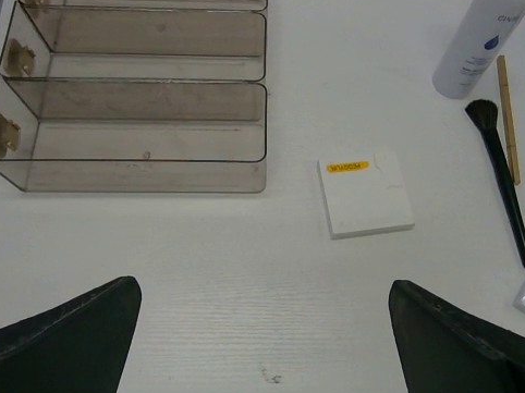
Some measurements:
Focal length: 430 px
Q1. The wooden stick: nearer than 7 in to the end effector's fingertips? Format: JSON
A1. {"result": false}

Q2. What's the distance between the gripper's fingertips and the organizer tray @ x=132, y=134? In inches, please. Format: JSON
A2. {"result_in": 12.4}

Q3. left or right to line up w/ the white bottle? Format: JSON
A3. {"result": "right"}

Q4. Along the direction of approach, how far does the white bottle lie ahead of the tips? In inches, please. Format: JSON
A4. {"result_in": 10.9}

